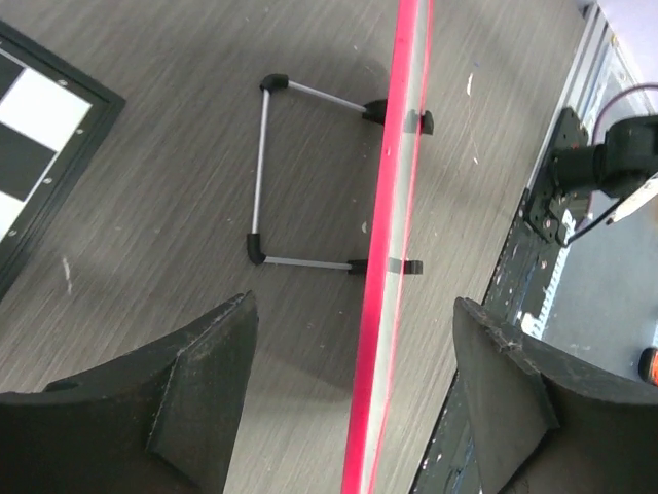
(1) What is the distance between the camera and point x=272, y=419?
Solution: 0.370 m
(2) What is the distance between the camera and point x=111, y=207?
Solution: 0.309 m
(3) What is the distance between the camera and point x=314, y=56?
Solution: 0.396 m
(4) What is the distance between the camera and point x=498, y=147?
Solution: 0.535 m
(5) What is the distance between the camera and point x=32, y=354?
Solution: 0.285 m
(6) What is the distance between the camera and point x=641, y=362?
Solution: 0.732 m
